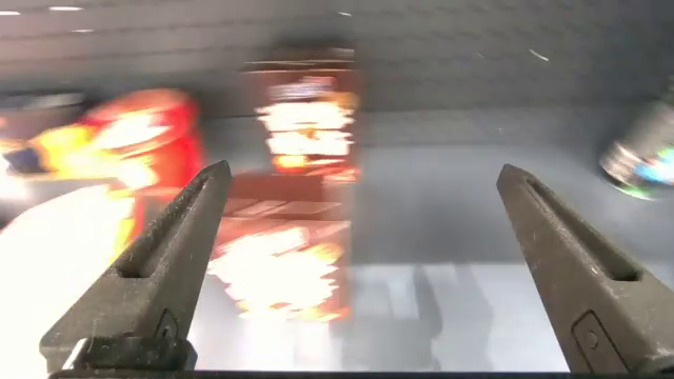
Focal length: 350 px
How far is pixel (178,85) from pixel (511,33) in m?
0.338
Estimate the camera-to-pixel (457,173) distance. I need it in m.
0.410
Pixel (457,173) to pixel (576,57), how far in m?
0.162
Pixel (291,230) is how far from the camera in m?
0.195
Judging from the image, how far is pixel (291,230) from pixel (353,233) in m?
0.176
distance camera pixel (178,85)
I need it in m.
0.369
